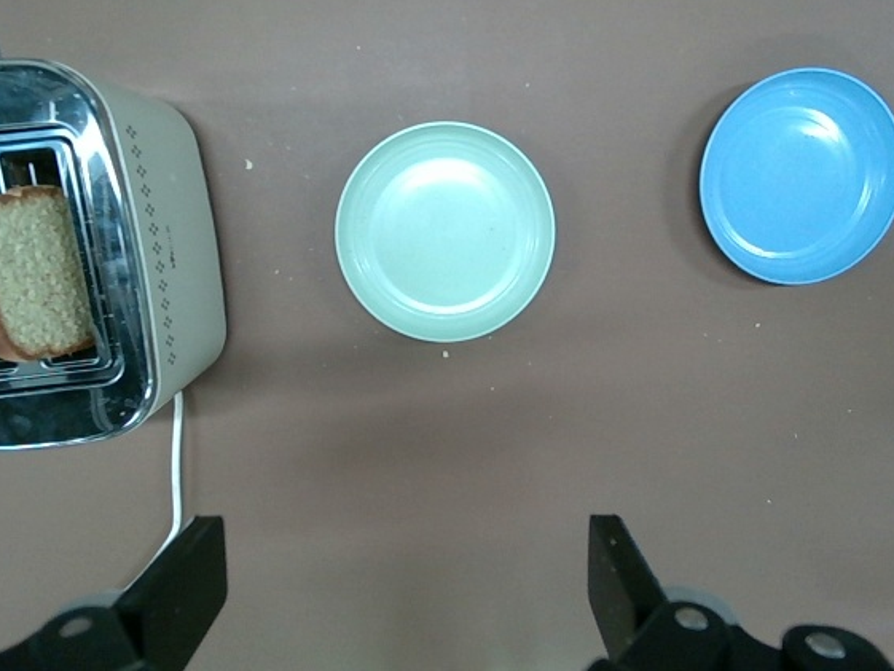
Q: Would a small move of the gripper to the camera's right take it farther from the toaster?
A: yes
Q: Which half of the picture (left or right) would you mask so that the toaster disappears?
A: left
